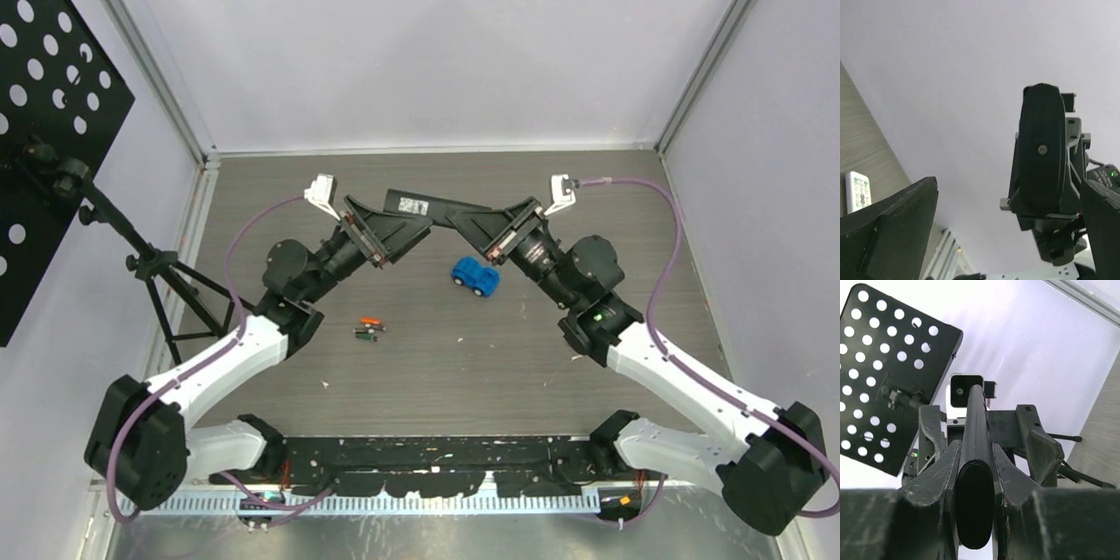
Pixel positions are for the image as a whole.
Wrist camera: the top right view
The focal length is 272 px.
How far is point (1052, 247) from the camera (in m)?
0.350
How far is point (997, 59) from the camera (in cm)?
72.4
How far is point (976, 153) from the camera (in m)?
0.770
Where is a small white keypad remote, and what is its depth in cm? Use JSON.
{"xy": [858, 191], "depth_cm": 51.3}
